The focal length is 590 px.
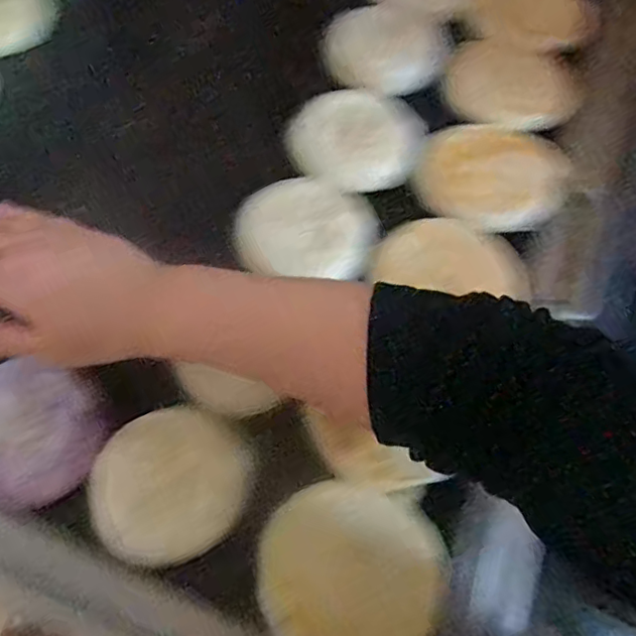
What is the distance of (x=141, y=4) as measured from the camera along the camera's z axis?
1.888 feet

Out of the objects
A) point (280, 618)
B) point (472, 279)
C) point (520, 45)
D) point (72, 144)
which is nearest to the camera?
point (280, 618)

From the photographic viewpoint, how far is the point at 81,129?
1.807 feet

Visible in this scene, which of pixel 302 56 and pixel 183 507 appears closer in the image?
pixel 183 507

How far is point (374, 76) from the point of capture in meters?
0.561

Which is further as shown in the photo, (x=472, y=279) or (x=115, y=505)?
(x=472, y=279)

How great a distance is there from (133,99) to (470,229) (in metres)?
0.348

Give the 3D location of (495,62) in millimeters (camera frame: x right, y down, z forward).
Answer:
(170, -249, 593)

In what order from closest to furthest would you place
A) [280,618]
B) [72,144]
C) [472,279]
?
[280,618] < [472,279] < [72,144]

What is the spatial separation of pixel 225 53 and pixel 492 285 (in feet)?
1.140

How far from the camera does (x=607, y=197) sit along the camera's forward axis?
1.704 ft

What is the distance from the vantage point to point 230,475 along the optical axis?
38.9 cm

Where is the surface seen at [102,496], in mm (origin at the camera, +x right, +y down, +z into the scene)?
(-140, 115, 370)

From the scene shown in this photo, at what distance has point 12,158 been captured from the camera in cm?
52.6

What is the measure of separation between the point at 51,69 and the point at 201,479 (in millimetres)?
430

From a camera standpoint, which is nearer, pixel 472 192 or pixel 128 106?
pixel 472 192

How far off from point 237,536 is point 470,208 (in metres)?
0.311

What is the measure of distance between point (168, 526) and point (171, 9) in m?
0.492

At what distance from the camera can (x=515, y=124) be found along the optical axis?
53.9 cm

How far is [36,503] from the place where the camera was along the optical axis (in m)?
0.366

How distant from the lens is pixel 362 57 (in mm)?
563

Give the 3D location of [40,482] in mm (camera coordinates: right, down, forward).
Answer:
(-183, 108, 372)

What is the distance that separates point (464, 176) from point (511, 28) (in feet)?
0.721
